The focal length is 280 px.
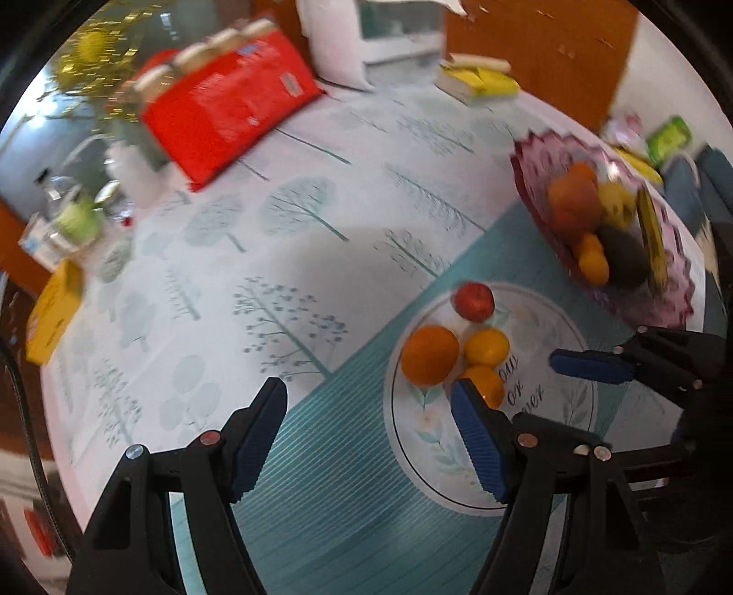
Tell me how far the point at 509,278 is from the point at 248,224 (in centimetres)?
28.4

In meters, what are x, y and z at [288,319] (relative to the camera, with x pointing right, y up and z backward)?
(-0.068, -0.008, -0.244)

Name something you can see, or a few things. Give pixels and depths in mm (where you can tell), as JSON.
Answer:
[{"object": "smaller orange", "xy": [481, 387]}, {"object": "plate", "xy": [556, 398], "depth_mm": 197}]

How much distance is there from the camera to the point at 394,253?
263 millimetres

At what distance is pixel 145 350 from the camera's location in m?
0.24

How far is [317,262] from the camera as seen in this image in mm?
264

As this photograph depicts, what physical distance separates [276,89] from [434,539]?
58.0 centimetres

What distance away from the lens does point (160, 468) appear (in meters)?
0.06

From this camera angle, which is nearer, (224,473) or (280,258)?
(224,473)

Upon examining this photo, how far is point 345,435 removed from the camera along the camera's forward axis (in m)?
0.20

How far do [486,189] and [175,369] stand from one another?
1.294 ft

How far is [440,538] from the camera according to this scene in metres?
0.16

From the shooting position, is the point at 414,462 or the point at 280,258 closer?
the point at 414,462

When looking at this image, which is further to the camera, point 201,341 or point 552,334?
point 201,341

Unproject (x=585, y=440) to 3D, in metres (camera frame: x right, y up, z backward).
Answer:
(0.101, -0.060, -0.090)

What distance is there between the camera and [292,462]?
19.6cm

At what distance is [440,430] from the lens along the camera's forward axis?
0.20 m

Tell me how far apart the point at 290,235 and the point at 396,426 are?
21.0 centimetres
